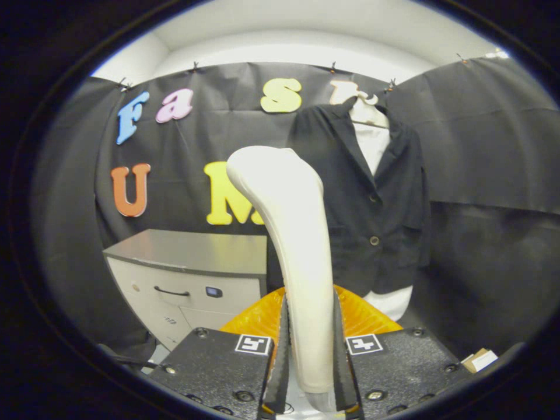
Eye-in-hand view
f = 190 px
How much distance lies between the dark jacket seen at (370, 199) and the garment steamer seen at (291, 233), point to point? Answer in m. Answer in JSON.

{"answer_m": 0.316}

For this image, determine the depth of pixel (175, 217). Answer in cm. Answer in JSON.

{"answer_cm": 68.8}

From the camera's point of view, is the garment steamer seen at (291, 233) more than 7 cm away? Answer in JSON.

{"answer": true}

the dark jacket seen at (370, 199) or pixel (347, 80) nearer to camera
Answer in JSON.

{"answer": "dark jacket seen at (370, 199)"}

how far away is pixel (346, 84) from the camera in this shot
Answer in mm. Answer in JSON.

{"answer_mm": 643}

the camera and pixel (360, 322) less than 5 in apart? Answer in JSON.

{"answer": true}

